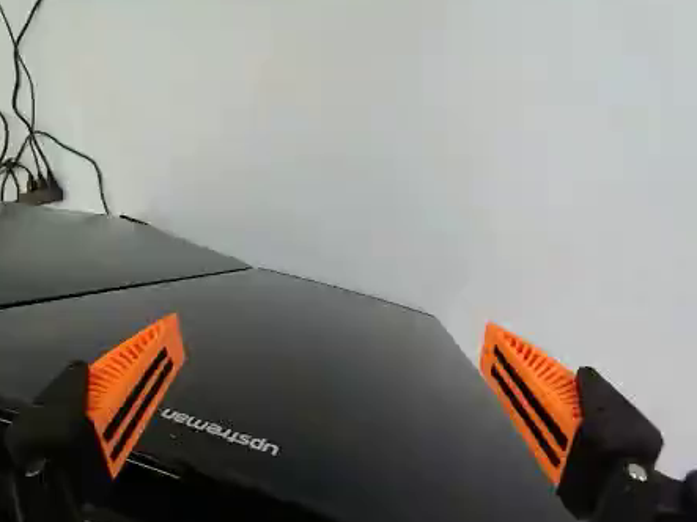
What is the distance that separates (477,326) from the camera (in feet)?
3.047

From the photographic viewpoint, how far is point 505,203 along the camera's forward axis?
0.918m

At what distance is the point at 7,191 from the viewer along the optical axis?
1072 millimetres

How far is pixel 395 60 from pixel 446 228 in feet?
1.464

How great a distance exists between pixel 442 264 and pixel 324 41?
2.139ft

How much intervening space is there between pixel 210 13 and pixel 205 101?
0.243 m

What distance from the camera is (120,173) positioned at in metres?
1.029

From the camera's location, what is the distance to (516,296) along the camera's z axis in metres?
0.917

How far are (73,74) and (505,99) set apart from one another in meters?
1.205

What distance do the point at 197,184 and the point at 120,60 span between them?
43.7 cm

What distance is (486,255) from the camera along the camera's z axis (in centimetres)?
92.3

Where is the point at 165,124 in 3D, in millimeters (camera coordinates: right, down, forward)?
(-509, -378, 1012)

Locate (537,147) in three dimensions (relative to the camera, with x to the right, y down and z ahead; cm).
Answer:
(45.2, -27.5, 91.1)

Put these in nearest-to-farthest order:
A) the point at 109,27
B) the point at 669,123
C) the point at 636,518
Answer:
1. the point at 636,518
2. the point at 669,123
3. the point at 109,27

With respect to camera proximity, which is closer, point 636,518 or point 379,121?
point 636,518

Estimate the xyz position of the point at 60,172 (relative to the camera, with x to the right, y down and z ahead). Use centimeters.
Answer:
(-84.0, -25.9, 104.9)

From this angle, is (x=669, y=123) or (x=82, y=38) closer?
(x=669, y=123)

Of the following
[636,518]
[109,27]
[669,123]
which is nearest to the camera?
[636,518]

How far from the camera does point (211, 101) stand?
99.0cm

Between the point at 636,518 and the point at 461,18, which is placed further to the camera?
the point at 461,18

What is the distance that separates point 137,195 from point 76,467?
1.077 meters

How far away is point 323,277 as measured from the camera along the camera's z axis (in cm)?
96.6

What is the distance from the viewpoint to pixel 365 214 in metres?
0.950
